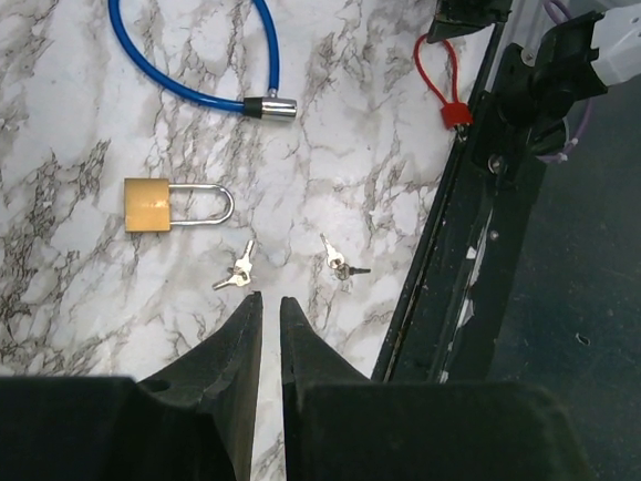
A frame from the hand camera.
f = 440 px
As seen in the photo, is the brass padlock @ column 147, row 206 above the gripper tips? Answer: yes
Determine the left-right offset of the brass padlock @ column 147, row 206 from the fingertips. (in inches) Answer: left 5.5 in
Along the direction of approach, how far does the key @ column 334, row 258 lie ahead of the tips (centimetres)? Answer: ~24.3 cm
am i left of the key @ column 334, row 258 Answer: yes
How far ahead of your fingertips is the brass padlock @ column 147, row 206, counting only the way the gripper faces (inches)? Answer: ~9.6 in
